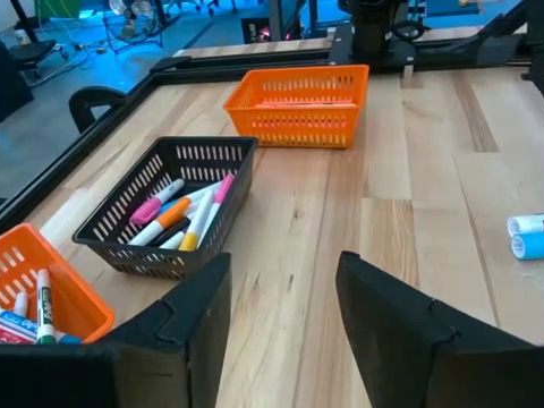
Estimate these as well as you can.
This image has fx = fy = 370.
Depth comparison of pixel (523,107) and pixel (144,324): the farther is pixel (523,107).
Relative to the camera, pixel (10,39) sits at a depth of 3868 millimeters.
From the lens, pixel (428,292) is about 263 millimeters away.
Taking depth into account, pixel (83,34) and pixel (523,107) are 4986 millimeters apart.
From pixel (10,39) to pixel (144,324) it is 5098 millimeters.
